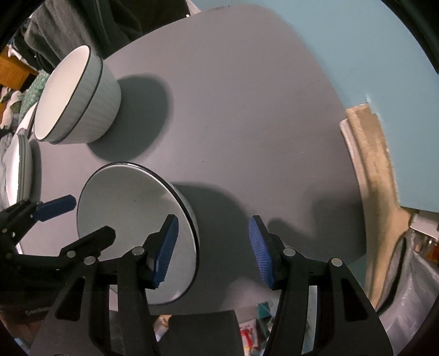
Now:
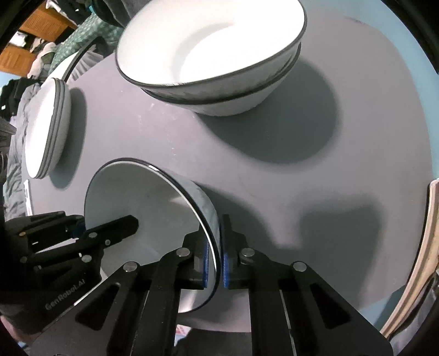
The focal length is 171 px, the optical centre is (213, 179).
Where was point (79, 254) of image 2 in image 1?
on the gripper
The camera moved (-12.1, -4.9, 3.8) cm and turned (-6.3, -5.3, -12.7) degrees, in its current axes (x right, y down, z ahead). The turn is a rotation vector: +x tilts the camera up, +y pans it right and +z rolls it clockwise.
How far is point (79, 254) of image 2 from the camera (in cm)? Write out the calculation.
Match in image 1: it moves with the camera, so can't triangulate
Estimated depth ≈ 8.7 cm
